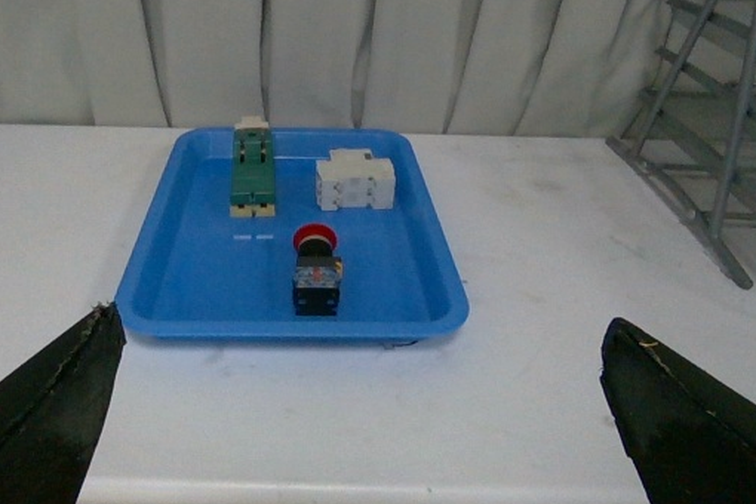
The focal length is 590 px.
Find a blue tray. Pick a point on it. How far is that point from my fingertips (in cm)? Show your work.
Where the fingertips would meet: pixel (350, 312), depth ≈ 10.2 cm
Blue tray: pixel (208, 274), depth ≈ 51.9 cm
Ahead = object depth − fingertip depth = 51.9 − 10.2 = 41.7 cm
Right of the fingertips ≈ -8.8 cm
Down from the fingertips ≈ 5.5 cm
Distance = √(ahead² + right² + down²) = √(41.7² + (-8.8)² + 5.5²) = 43.0 cm
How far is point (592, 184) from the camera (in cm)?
66.2
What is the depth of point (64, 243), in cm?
56.0
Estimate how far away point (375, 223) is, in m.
0.588
